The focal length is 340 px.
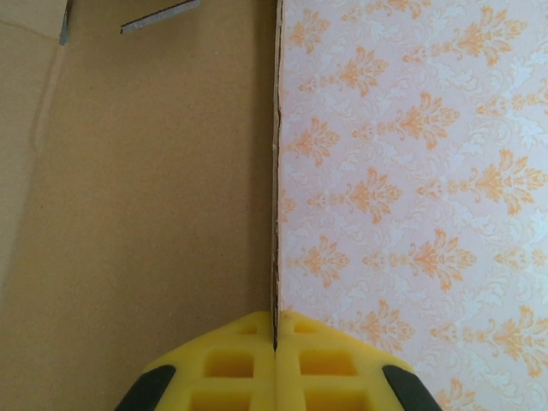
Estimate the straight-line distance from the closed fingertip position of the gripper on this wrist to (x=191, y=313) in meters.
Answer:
0.056

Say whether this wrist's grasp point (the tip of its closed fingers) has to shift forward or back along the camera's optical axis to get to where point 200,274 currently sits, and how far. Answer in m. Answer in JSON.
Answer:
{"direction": "forward", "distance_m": 0.046}

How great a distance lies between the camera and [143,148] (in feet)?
0.529

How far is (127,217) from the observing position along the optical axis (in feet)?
0.509

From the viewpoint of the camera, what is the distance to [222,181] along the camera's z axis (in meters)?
0.148

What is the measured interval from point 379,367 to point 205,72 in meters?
0.149

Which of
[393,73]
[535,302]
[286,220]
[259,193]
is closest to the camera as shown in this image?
[259,193]

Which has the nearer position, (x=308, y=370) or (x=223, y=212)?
(x=308, y=370)

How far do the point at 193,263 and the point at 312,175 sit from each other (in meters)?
0.278

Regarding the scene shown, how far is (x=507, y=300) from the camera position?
0.992ft

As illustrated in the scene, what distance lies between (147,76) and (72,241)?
9.0cm

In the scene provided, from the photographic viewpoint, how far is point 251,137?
0.487 ft

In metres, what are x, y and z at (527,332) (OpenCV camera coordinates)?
(0.222, 0.115, 0.294)

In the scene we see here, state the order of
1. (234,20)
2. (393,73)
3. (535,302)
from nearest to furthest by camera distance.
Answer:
1. (234,20)
2. (535,302)
3. (393,73)

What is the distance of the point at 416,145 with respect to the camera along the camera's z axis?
349 millimetres

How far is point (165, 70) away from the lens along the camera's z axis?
0.170 metres

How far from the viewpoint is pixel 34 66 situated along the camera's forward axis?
0.624 feet

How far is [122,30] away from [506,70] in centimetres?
33.1

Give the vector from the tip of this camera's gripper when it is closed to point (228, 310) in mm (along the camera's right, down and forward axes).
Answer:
(-20, 7, 37)

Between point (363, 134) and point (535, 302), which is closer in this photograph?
point (535, 302)

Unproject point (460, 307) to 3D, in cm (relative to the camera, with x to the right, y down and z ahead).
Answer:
(17.6, 10.1, 32.0)

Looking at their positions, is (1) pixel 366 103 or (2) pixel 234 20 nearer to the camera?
(2) pixel 234 20

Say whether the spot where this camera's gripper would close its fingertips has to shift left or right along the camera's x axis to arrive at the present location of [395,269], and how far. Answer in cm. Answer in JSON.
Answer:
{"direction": "right", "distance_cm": 12.3}

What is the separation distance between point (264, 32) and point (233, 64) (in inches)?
0.87

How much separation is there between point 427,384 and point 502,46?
13.27 inches

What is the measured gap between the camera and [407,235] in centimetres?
34.7

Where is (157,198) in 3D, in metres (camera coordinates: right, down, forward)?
(-0.055, -0.002, 0.154)
